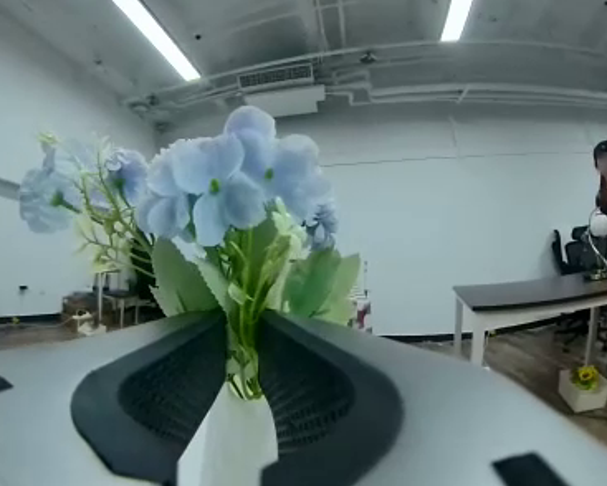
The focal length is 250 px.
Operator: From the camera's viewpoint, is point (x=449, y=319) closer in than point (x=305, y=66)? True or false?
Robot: false
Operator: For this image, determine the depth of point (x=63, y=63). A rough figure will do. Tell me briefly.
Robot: It's about 1.5 m away.
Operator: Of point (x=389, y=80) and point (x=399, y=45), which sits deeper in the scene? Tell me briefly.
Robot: Point (x=389, y=80), it's more distant.
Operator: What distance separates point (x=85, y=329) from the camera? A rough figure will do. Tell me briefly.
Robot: I'd say 2.0 m.
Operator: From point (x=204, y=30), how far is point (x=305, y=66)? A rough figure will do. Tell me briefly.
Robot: 1.2 m
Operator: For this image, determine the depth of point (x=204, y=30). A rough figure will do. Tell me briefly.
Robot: Somewhere near 1.9 m.
